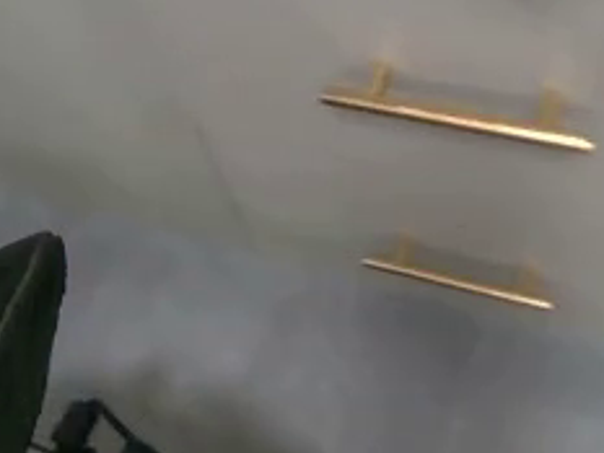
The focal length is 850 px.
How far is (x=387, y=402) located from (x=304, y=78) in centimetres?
38.6

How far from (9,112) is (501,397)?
1.733 ft

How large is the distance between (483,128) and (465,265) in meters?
0.259

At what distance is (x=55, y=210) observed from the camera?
39.33 inches

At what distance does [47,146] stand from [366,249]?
0.317 m

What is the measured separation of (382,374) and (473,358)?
0.090 meters

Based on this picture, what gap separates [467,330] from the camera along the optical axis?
0.840 meters

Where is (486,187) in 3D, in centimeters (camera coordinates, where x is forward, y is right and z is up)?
(60.2, 13.0, 2.7)

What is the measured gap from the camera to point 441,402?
0.813m

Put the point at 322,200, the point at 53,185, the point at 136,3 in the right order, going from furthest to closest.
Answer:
the point at 53,185 > the point at 322,200 > the point at 136,3

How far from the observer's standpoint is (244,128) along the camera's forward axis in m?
0.647

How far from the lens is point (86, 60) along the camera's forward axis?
2.098 ft

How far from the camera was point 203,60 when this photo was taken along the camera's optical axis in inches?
22.88

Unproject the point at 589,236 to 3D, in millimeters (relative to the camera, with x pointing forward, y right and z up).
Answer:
(611, 208, -8)

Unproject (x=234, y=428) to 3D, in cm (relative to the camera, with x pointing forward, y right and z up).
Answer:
(84.2, -6.7, -20.2)

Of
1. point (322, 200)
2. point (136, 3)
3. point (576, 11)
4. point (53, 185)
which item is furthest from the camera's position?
point (53, 185)

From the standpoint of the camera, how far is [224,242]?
2.954 feet

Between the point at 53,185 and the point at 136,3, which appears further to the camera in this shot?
the point at 53,185

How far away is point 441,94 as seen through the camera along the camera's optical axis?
51.8 cm

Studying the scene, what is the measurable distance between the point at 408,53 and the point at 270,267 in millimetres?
450

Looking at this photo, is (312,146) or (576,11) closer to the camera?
(576,11)

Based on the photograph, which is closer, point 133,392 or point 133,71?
point 133,71

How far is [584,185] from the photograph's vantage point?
1.816 feet
